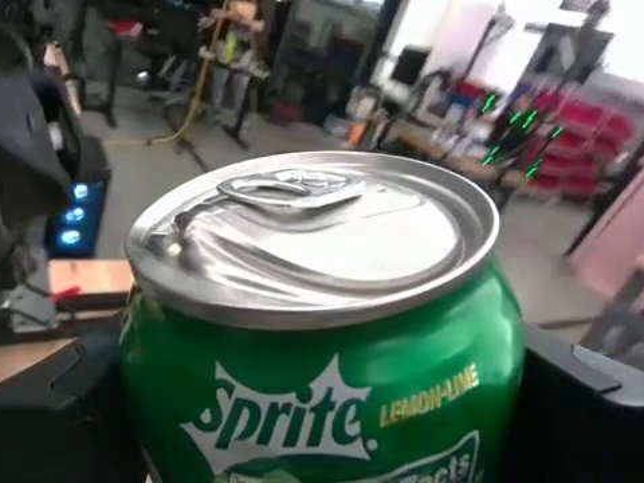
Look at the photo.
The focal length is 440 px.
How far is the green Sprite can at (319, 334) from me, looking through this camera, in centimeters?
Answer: 5.5 cm
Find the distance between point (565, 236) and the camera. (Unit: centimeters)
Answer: 439.2 cm
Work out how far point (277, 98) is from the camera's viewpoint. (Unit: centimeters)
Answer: 438.4 cm
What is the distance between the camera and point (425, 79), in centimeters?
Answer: 324.1 cm
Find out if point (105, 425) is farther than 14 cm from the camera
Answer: no
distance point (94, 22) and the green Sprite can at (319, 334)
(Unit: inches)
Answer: 167.5 in
